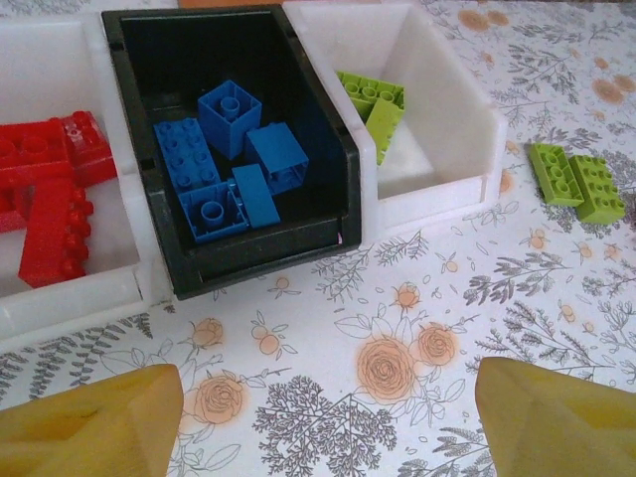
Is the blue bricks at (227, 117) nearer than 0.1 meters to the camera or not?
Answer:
No
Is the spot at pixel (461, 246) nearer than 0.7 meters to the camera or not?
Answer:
Yes
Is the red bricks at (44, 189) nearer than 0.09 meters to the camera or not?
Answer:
No
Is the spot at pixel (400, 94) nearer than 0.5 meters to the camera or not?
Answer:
Yes
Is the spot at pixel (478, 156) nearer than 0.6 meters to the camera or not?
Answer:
Yes
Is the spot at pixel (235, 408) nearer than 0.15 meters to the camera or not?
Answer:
No
